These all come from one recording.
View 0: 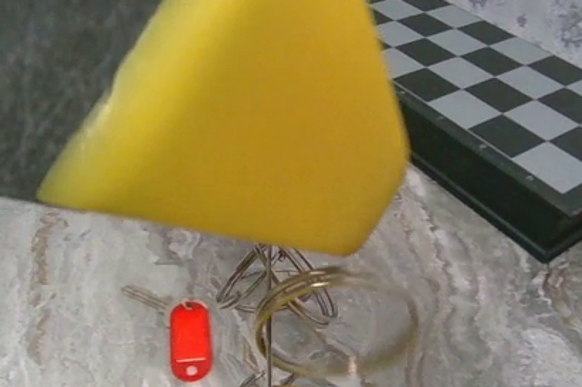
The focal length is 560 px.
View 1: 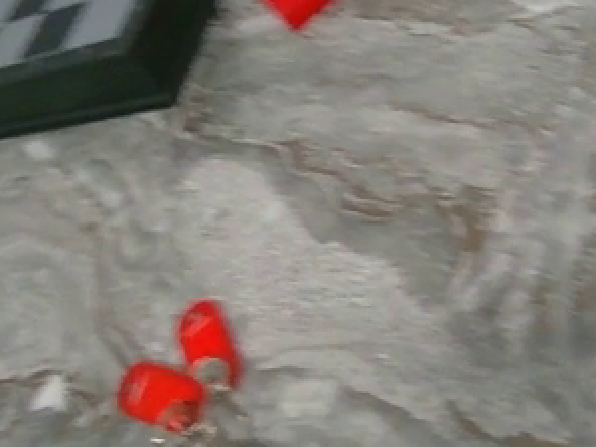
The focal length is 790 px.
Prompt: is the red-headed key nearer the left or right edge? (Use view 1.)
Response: left

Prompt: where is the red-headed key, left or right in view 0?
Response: left

